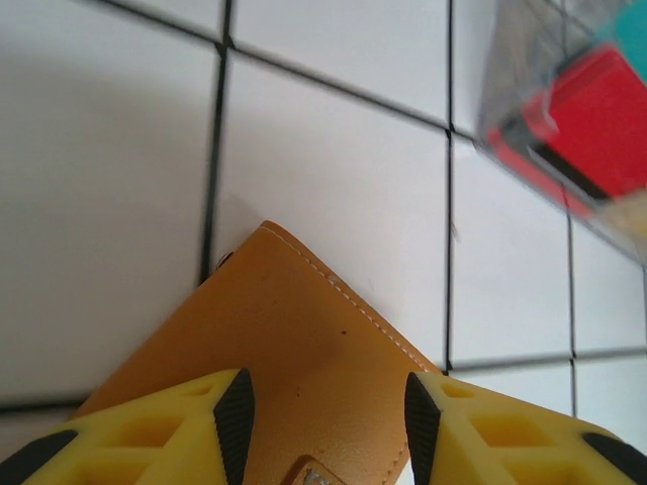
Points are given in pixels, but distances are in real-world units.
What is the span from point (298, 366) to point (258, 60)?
9.2cm

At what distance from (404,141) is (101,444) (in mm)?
134

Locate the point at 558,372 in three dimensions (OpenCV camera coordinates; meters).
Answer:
(0.120, 0.065, 0.201)

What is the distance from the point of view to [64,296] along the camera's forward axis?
9.2cm

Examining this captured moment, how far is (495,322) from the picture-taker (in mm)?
177

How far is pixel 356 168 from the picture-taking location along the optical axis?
0.140 meters

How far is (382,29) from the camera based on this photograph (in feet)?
0.499

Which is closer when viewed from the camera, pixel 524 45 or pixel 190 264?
pixel 190 264

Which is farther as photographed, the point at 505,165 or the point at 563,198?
the point at 563,198

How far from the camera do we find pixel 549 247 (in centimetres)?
20.5

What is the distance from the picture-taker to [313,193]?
0.130 metres

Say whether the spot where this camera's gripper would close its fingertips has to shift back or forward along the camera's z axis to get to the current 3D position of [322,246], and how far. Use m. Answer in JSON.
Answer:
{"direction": "forward", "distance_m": 0.037}

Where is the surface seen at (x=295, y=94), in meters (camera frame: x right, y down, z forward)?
(-0.008, -0.049, 0.129)

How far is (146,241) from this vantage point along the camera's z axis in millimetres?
102

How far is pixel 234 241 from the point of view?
0.115 m

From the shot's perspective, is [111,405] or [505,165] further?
[505,165]

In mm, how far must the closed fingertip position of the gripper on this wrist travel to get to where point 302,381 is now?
16

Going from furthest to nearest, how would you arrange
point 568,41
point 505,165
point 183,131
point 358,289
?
point 505,165
point 568,41
point 358,289
point 183,131

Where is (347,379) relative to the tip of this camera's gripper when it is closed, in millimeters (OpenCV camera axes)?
(6, 4, 20)

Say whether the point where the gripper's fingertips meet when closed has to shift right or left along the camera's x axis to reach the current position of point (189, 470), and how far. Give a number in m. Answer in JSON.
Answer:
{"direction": "left", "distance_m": 0.021}

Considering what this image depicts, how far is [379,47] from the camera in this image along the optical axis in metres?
0.150

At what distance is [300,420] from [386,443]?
0.093ft

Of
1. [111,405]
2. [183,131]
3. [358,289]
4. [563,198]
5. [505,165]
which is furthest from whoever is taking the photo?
[563,198]

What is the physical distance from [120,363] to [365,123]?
0.355ft

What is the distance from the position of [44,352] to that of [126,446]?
3.8 cm

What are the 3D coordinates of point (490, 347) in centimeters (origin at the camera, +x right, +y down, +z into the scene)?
(7.4, 4.5, 17.4)

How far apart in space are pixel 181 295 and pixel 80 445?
0.160 ft
